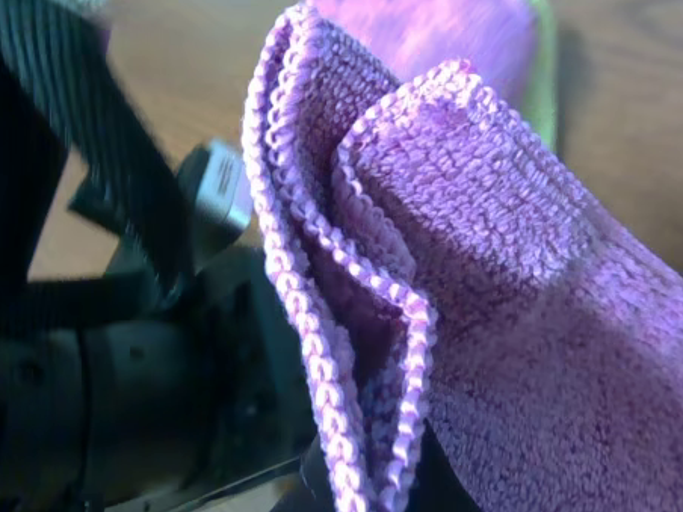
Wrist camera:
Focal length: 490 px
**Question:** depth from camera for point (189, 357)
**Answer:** 143 millimeters

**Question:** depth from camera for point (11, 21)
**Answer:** 73 millimeters

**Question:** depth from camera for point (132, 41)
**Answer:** 538 millimeters

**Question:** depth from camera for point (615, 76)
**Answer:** 276 millimeters

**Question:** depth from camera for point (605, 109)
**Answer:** 267 millimeters

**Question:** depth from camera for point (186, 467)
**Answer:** 137 millimeters

